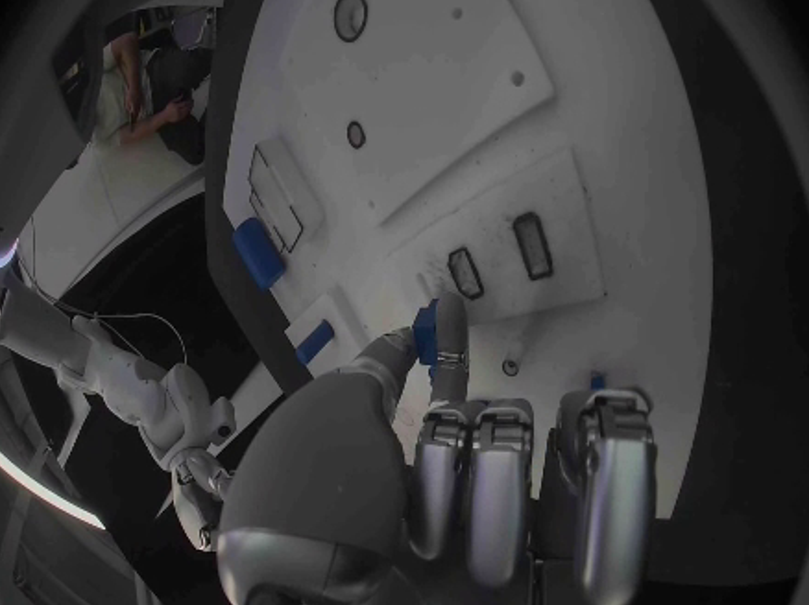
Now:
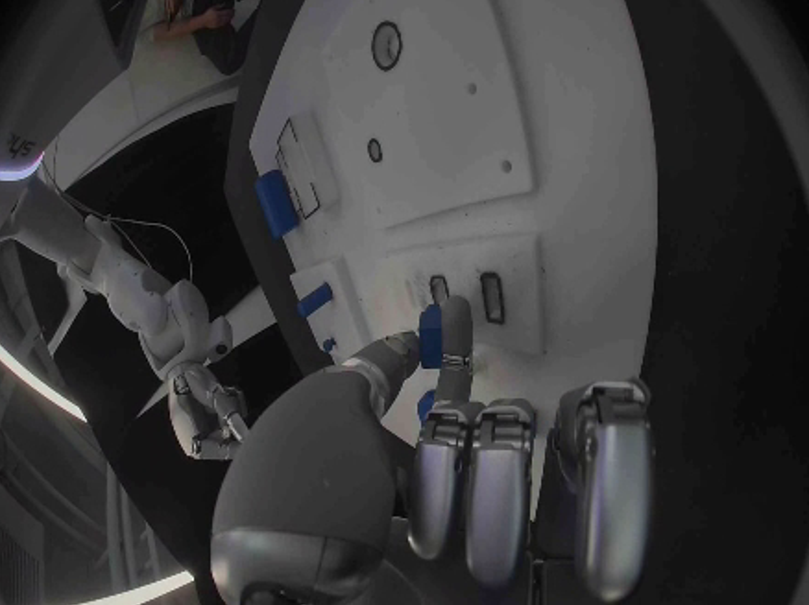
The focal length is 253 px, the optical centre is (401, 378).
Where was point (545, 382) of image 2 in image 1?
[609, 334]
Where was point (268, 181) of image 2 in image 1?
[245, 231]
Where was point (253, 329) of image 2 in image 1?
[259, 407]
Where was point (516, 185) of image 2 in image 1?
[533, 96]
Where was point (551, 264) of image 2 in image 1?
[591, 181]
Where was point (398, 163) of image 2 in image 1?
[384, 135]
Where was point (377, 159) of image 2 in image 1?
[360, 144]
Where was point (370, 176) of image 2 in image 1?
[354, 166]
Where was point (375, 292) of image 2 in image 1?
[382, 310]
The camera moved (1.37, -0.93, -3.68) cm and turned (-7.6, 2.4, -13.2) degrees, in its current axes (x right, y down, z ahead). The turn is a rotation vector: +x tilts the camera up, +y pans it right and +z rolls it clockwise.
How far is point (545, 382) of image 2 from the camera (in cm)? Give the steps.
Match in image 1: (609, 334)
Lens distortion: too large to triangulate
Depth by eye: about 13.8 cm
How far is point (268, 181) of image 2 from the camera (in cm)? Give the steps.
Match in image 1: (245, 231)
Lens distortion: too large to triangulate
Depth by eye: about 22.3 cm
